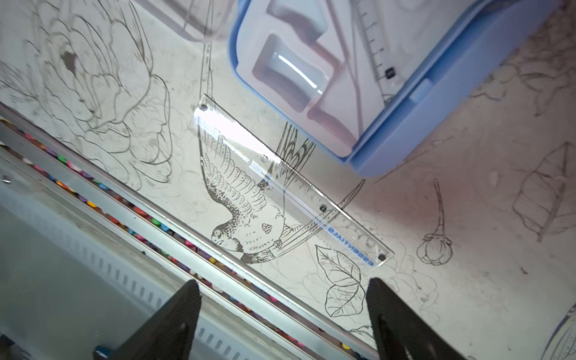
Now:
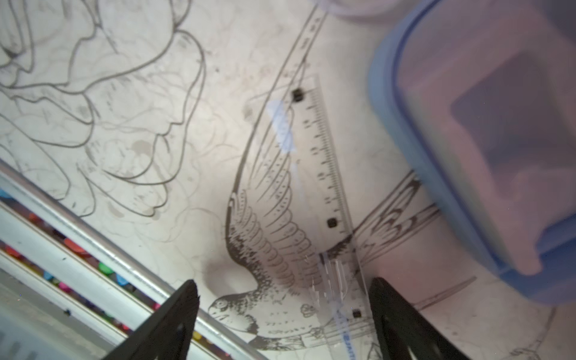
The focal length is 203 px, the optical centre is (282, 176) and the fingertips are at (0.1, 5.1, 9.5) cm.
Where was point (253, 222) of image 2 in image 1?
[216, 172]
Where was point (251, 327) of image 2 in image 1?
[238, 247]
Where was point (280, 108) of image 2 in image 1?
[207, 99]
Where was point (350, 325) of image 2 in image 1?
[295, 233]
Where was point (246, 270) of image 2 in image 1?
[222, 205]
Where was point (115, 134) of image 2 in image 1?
[139, 138]
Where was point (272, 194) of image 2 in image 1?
[219, 152]
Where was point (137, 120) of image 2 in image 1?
[147, 128]
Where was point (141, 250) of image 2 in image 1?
[168, 204]
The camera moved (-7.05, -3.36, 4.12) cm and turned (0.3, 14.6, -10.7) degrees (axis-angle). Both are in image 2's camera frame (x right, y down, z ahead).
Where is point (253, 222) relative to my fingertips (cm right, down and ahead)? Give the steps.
In image 1: (216, 172)
Lens distortion: small
Without the rotation = (216, 172) rotated by (-0.3, -14.6, 10.7) degrees = (155, 154)
Parallax in x = 155 - 253 = -98 px
Pixels from centre = 155 - 282 = -127 px
Depth = (focal length × move right - pixels from centre × move ahead) / parallax = (203 × (-7.05) - (-127) × 4.12) / (-98) = (-1431.15 - (-523.24)) / (-98) = -907.91 / (-98) = 9.3 cm
Right of the camera ≈ -1.4 cm
Down from the camera ≈ 1.9 cm
Offset = (right, down, depth) - fingertips = (-1.4, 1.9, 9.3) - (0.1, 5.1, 9.5) = (-1.5, -3.2, -0.2) cm
Between the fingers? no
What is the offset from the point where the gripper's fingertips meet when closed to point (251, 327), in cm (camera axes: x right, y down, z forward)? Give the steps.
In image 1: (238, 247)
Lens distortion: small
Without the rotation = (238, 247) rotated by (-0.3, -14.6, 10.7) degrees = (165, 240)
Parallax in y = 240 - 327 = -87 px
Pixels from centre = 240 - 176 = 64 px
Depth = (focal length × move down - pixels from centre × move ahead) / parallax = (203 × (-3.36) - 64 × 4.12) / (-87) = (-682.08 - 263.68) / (-87) = -945.76 / (-87) = 10.9 cm
Right of the camera ≈ -1.7 cm
Down from the camera ≈ 7.6 cm
Offset = (right, down, depth) - fingertips = (-1.7, 7.6, 10.9) - (0.1, 5.1, 9.5) = (-1.8, 2.5, 1.4) cm
Between the fingers? no
